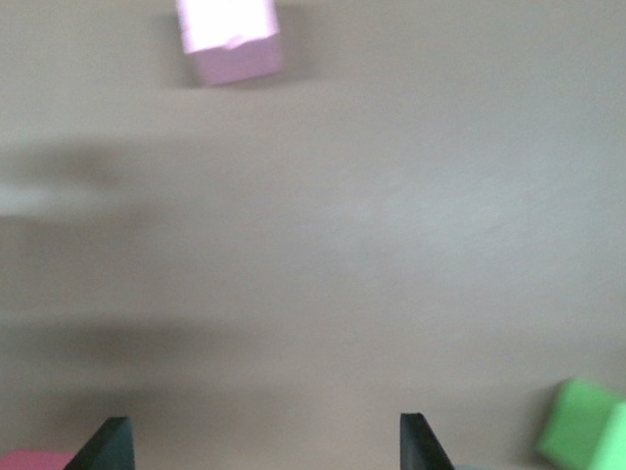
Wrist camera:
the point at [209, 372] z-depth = 35 cm
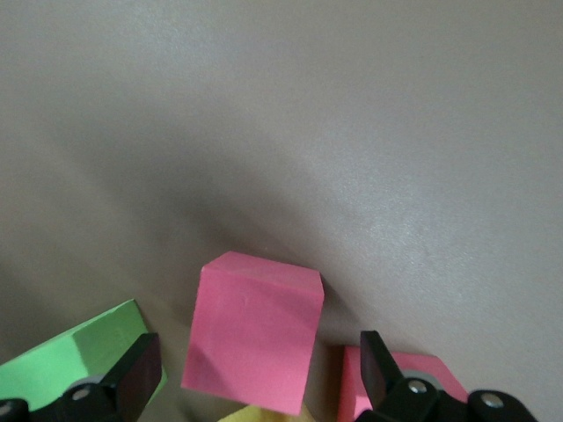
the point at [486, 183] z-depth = 20 cm
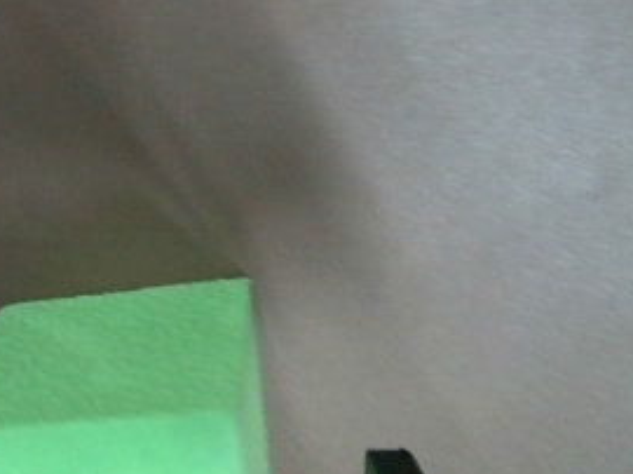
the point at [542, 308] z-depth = 22 cm
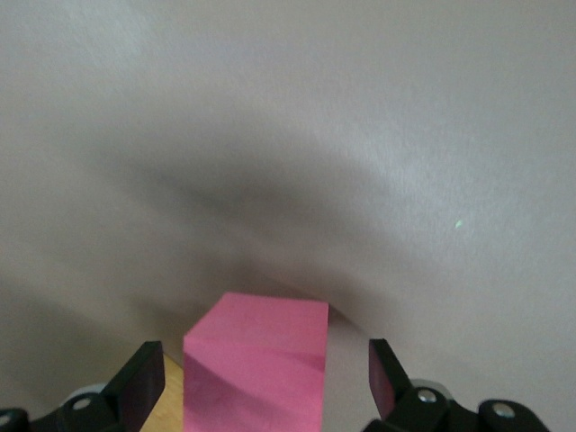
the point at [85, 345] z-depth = 21 cm
